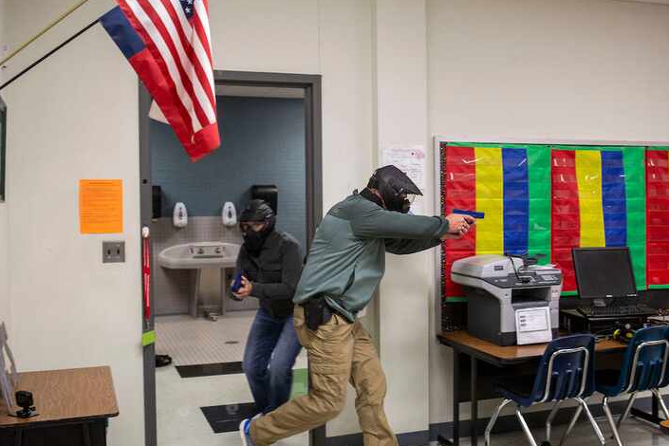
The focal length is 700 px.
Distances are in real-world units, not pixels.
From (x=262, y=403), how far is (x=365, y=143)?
5.58 feet

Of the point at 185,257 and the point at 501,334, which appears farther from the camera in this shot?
the point at 185,257

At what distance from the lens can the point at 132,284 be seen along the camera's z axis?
12.4 ft

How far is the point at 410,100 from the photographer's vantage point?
13.8ft

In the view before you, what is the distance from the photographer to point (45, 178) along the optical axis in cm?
362

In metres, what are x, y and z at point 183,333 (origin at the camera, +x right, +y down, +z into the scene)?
(-1.64, 1.20, 7.57)

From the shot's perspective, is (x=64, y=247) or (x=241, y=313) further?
(x=241, y=313)

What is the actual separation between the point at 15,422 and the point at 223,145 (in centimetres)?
626

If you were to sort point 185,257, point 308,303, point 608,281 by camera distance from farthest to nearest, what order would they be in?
point 185,257, point 608,281, point 308,303

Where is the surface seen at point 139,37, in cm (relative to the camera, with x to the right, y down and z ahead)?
(-58, -55, 207)

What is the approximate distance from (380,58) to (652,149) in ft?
7.06

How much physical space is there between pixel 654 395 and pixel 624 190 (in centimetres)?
137

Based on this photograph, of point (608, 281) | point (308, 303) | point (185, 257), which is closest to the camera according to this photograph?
point (308, 303)

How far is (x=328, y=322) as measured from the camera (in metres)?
3.53

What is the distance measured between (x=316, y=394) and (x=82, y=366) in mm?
1264

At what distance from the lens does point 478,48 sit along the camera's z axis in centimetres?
447

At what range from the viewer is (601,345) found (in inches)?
156

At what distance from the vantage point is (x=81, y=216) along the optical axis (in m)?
3.69

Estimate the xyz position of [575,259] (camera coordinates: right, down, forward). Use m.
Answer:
(1.49, 0.23, 4.32)

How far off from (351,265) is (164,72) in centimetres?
170

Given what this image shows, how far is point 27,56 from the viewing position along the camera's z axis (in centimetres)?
354

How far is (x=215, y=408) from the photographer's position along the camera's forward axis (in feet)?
16.4

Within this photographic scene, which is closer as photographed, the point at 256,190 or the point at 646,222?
the point at 646,222
